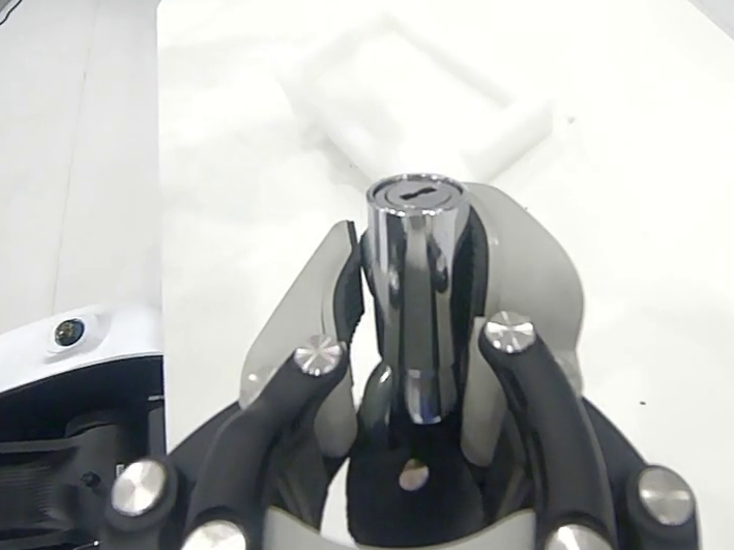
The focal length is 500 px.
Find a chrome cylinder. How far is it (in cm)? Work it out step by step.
Pixel: (414, 214)
Edges: (412, 420), (417, 175)
Size in pixels = sqrt((417 - 412)**2 + (420 - 175)**2) = 245 px
Physical size ~ 5.6 cm
Depth = focal length * physical size / size in pixels = 500 * 5.6 / 245 = 11.4 cm
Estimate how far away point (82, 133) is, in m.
1.680
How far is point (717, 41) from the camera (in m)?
0.472
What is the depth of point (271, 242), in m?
0.455
